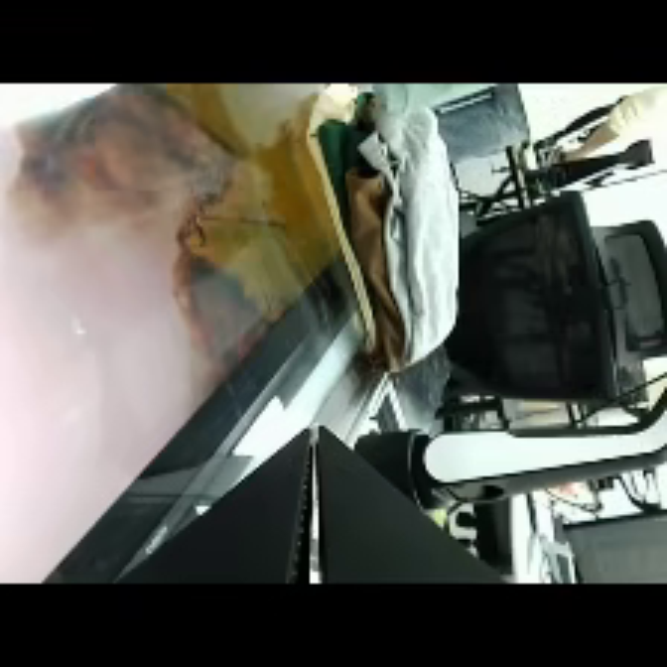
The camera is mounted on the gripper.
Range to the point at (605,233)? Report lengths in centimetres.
around 174 cm
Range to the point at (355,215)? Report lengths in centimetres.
around 90 cm
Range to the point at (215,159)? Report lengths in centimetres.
around 72 cm
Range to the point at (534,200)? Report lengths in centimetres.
around 264 cm
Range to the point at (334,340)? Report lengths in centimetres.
around 90 cm
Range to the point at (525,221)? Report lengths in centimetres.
around 176 cm
